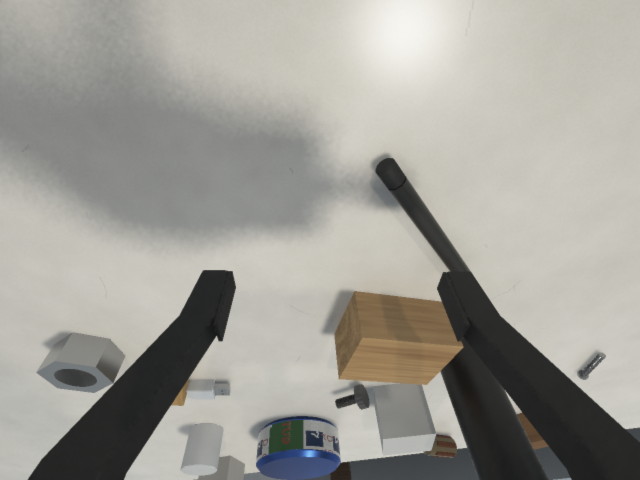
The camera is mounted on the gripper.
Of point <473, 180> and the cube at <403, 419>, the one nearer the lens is point <473, 180>.
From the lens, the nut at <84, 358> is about 0.20 m away.
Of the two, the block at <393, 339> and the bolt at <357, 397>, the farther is the bolt.
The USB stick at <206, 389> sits 0.25 m from the camera.
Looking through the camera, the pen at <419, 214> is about 0.15 m away.
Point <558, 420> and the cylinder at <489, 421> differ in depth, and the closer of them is point <558, 420>.
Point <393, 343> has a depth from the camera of 0.18 m.
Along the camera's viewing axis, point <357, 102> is 0.12 m out.
